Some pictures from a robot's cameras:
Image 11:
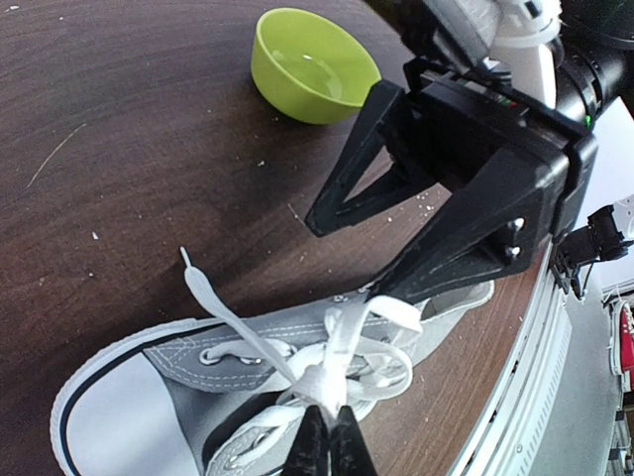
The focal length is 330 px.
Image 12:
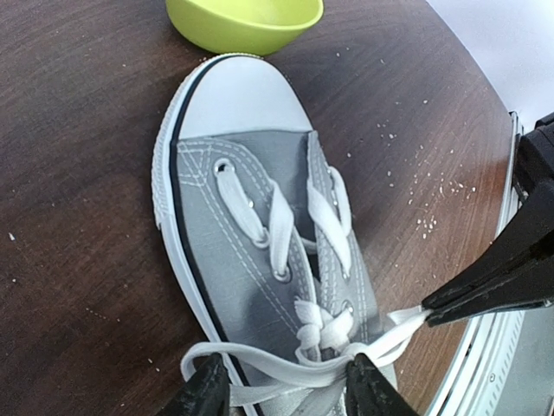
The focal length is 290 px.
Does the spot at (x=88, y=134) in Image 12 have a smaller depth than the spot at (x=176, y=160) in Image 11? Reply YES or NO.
YES
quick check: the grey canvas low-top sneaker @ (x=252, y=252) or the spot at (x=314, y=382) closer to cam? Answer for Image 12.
the spot at (x=314, y=382)
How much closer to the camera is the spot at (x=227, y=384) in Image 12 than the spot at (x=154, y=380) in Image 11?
0.022 m
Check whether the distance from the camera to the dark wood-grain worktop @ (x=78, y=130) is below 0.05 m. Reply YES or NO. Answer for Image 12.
NO
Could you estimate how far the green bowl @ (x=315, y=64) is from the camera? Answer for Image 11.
0.273 m
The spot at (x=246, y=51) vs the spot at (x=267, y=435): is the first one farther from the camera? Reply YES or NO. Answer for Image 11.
YES
